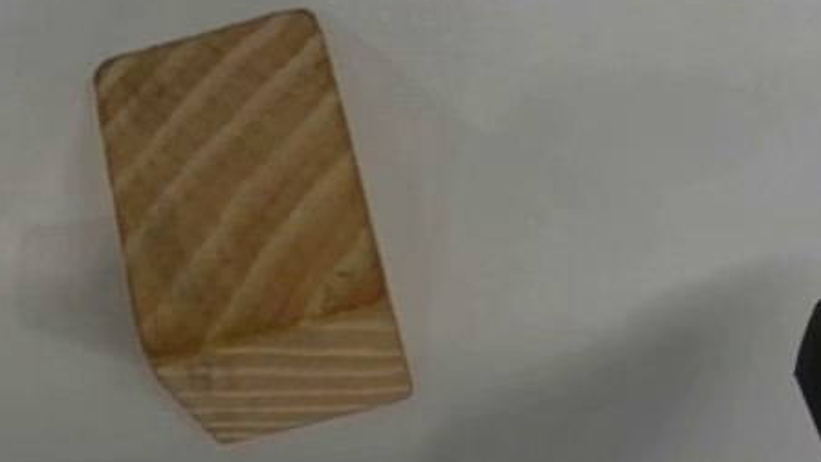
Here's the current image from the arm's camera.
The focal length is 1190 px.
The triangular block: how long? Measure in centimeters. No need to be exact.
4 cm
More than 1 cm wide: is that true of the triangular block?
yes
